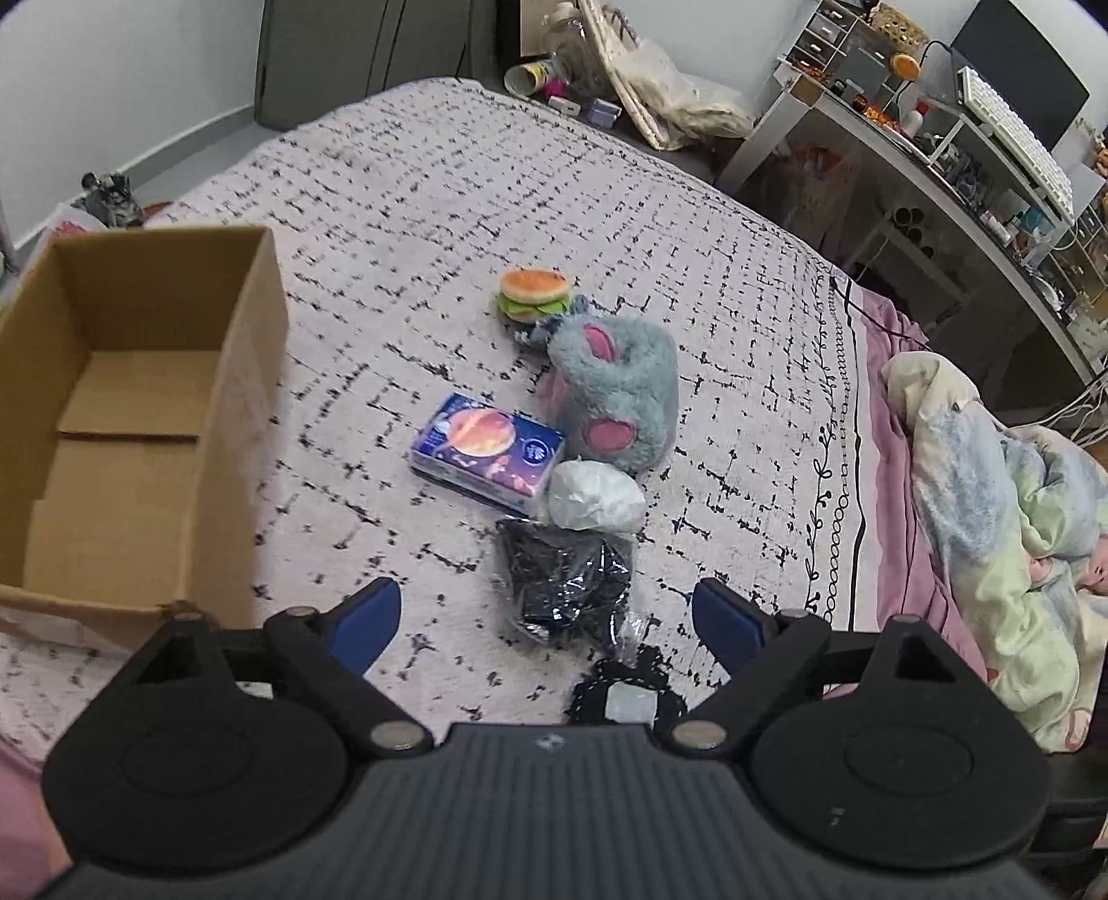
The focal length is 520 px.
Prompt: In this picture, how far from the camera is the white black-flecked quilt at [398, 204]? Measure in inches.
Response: About 15.3 in

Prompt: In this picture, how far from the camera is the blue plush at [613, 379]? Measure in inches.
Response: About 10.1 in

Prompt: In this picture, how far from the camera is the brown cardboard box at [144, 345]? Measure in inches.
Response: About 9.5 in

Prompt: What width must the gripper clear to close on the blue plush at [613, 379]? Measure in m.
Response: About 0.070 m

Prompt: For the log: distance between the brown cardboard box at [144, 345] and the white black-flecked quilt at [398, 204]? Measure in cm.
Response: About 24.2 cm

